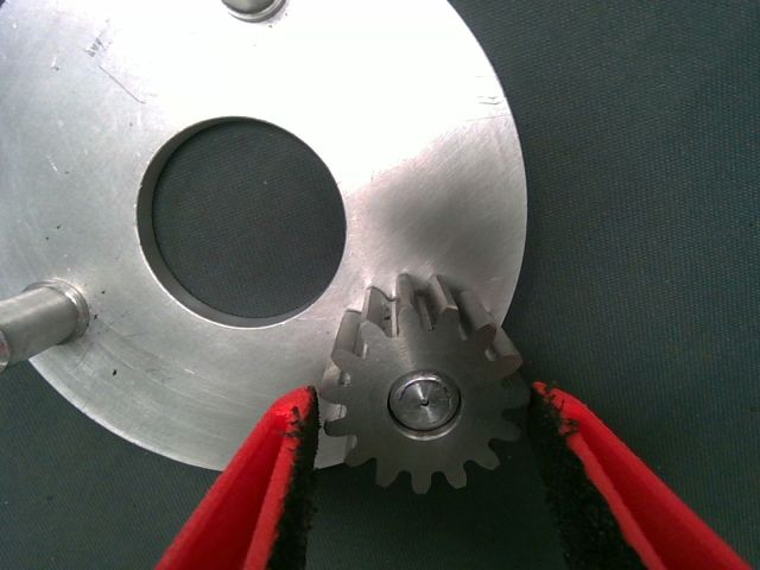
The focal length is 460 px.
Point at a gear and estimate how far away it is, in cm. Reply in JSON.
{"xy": [420, 377], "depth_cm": 8.7}
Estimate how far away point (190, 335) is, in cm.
11.6
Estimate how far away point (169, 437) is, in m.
0.123
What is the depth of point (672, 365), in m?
0.125
